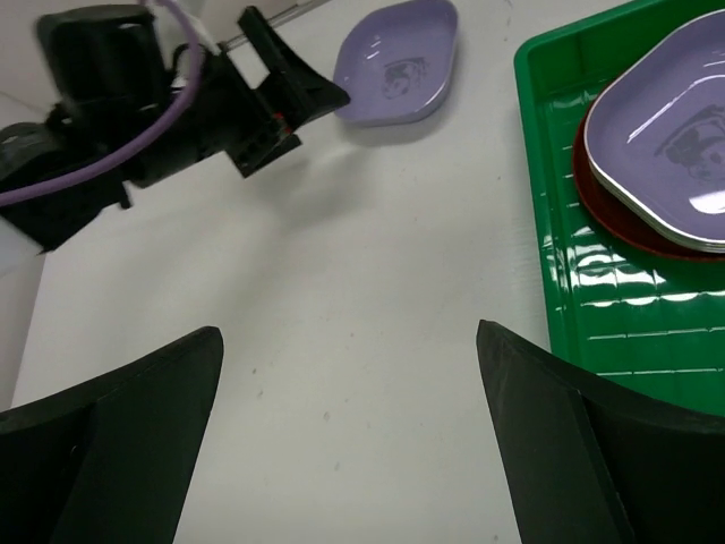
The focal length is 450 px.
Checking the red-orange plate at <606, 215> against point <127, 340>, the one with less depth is the red-orange plate at <606, 215>.
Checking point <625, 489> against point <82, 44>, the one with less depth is point <625, 489>.
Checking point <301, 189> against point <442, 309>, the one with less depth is point <442, 309>.
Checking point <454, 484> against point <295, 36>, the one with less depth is point <454, 484>.
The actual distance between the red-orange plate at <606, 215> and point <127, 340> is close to 23.7 inches.
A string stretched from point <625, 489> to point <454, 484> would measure 12.9 inches.
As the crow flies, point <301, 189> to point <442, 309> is 9.1 inches.
